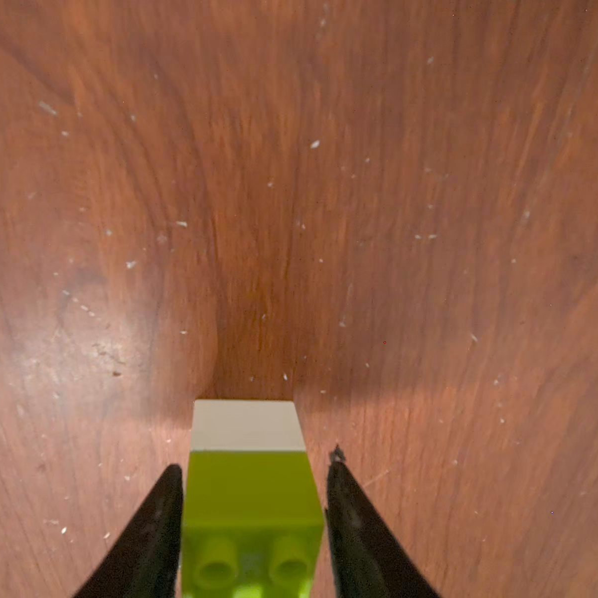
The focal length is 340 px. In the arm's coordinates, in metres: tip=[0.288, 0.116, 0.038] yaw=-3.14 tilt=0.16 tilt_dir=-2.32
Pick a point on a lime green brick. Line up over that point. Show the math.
Lime green brick: pixel (251, 486)
Where the gripper would land: (267, 487)
Offset right in the picture ≈ -0.005 m
Offset up in the picture ≈ 0.013 m
Picture right, in the arm's axes = (cos(yaw), sin(yaw)) = (cos(-3.14), sin(-3.14)) = (-1.000, -0.002)
Picture up, in the arm's axes = (-sin(yaw), cos(yaw)) = (0.002, -1.000)
Move = offset right · picture right + offset up · picture up = -0.005 · (-1.000, -0.002) + 0.013 · (0.002, -1.000) = (0.005, -0.013) m
Goal = tip + move = (0.288, 0.116) + (0.005, -0.013) = (0.293, 0.103) m
Length of the move = √(0.005² + (-0.013)²) = 0.014 m
Lined up before the move (within 0.02 m)? 0.014 < 0.02, so yes
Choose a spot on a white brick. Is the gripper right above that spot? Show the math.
White brick: pixel (246, 424)
Where the gripper would land: (267, 487)
Offset right in the picture ≈ -0.005 m
Offset up in the picture ≈ 0.011 m
Picture right, in the arm's axes = (cos(yaw), sin(yaw)) = (cos(-3.14), sin(-3.14)) = (-1.000, -0.002)
Picture up, in the arm's axes = (-sin(yaw), cos(yaw)) = (0.002, -1.000)
Move = offset right · picture right + offset up · picture up = -0.005 · (-1.000, -0.002) + 0.011 · (0.002, -1.000) = (0.005, -0.011) m
Goal = tip + move = (0.288, 0.116) + (0.005, -0.011) = (0.293, 0.105) m
Length of the move = √(0.005² + (-0.011)²) = 0.012 m
Lined up (within 0.02 m)? 0.012 < 0.02, so yes
